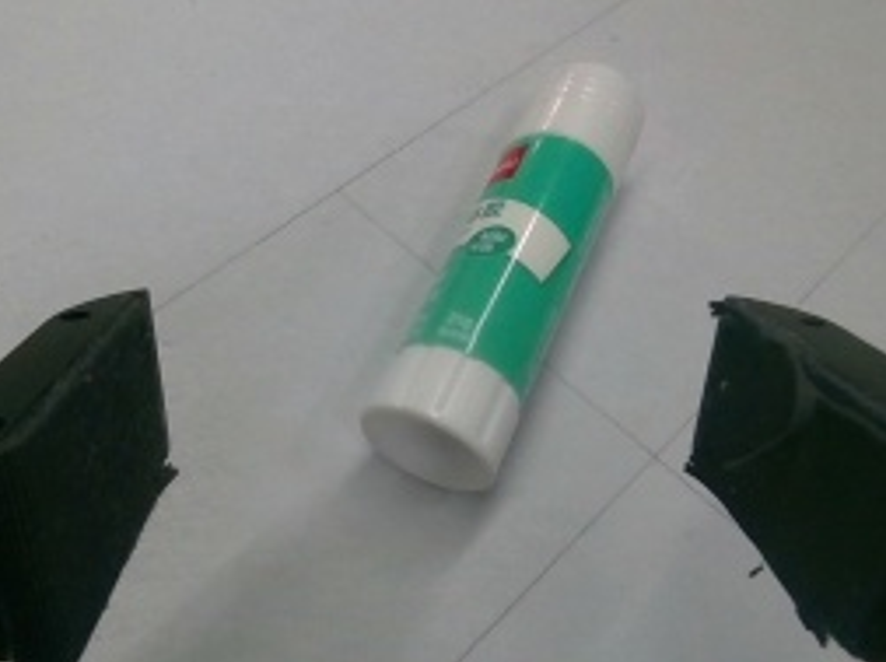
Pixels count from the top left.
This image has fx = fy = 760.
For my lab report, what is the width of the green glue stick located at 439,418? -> 2.3 centimetres
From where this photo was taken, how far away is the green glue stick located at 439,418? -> 12.3 centimetres
